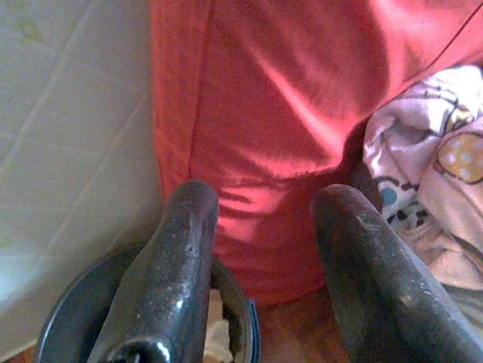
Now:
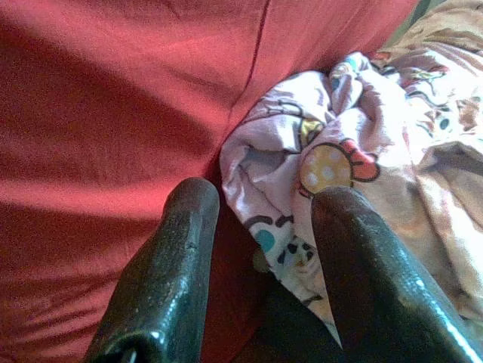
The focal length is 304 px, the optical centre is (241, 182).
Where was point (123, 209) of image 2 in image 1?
[315, 132]
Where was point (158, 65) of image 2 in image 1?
[399, 38]
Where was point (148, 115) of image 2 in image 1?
[371, 70]
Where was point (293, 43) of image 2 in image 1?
[478, 37]
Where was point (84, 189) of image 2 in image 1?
[311, 109]
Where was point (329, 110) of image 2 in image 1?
[481, 106]
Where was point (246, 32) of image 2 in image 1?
[455, 23]
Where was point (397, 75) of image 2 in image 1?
out of view
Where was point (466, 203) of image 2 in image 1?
out of view
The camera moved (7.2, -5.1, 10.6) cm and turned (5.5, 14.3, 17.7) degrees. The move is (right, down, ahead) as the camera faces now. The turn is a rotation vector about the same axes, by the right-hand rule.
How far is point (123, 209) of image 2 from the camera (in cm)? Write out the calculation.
Same point in image 1: (315, 132)
Lens distortion: small
Without the rotation = (315, 132) rotated by (-5.5, -14.3, -17.7) degrees = (225, 154)
Shift in x = 225 - 123 = 102 px
Pixels from centre = 225 - 241 = -16 px
Depth = (focal length * move right - pixels from centre * move ahead) / shift = (304 * 7.2 - (-16) * 10.6) / 102 = (2188.8 - (-169.6)) / 102 = 2358.4 / 102 = 23.1 cm
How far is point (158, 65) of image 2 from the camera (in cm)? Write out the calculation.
Same point in image 1: (399, 38)
Lens distortion: small
Without the rotation = (399, 38) rotated by (-5.5, -14.3, -17.7) degrees = (269, 56)
Shift in x = 269 - 158 = 111 px
Pixels from centre = 269 - 241 = 28 px
Depth = (focal length * move right - pixels from centre * move ahead) / shift = (304 * 7.2 - 28 * 10.6) / 111 = (2188.8 - 296.8) / 111 = 1892 / 111 = 17.0 cm
